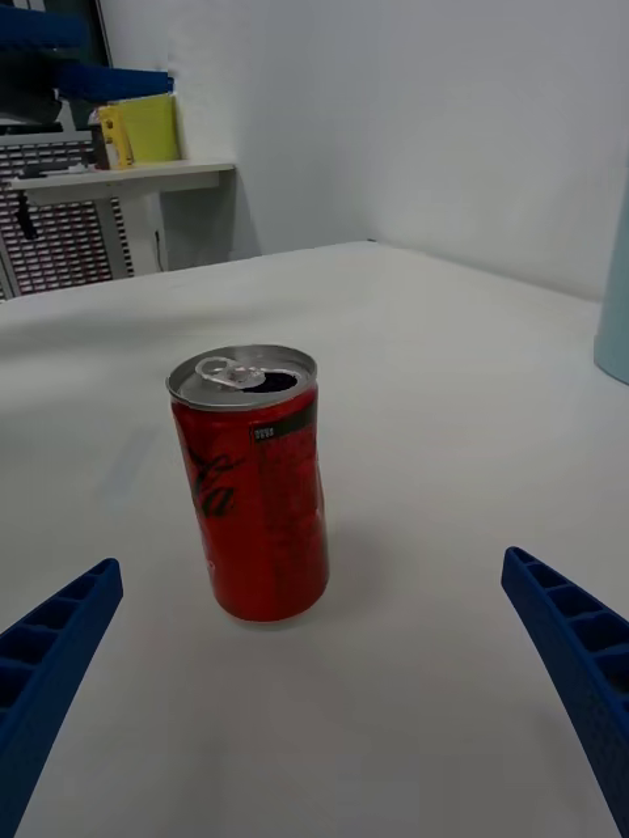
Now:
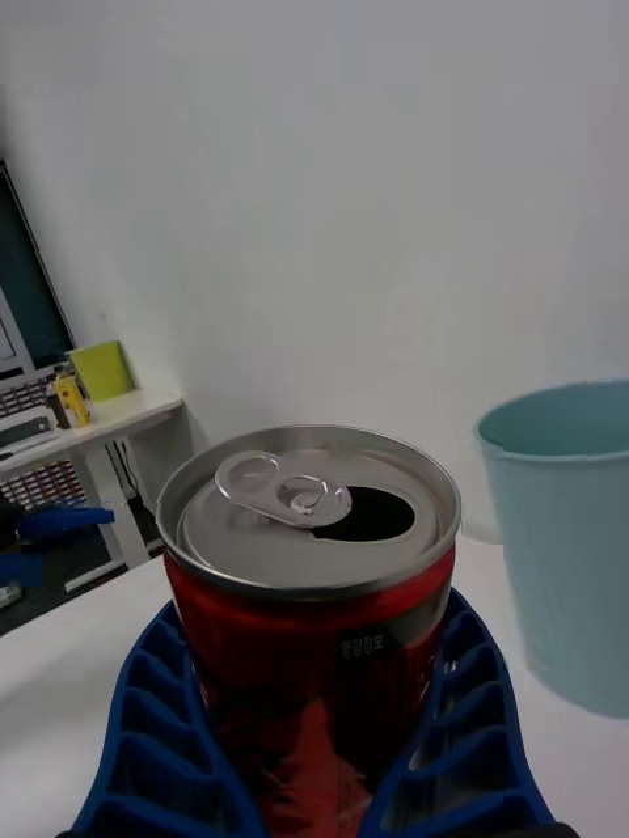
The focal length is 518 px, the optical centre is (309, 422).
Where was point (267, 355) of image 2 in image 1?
[351, 83]
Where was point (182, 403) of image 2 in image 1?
[234, 168]
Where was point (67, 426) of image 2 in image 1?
[106, 166]
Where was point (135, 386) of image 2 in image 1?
[183, 157]
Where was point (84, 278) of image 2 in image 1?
[144, 8]
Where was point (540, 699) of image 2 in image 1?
[608, 386]
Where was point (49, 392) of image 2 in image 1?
[92, 122]
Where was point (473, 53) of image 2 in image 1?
out of view
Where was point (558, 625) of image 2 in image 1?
out of view
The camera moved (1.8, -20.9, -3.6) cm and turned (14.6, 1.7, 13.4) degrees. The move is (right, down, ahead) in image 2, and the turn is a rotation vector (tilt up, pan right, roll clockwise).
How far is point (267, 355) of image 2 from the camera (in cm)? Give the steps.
Same point in image 1: (351, 83)
Lens distortion: too large to triangulate
Depth by eye ≈ 102.5 cm
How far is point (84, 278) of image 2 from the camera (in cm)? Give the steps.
Same point in image 1: (144, 8)
Lens distortion: too large to triangulate
Depth by eye ≈ 220.8 cm
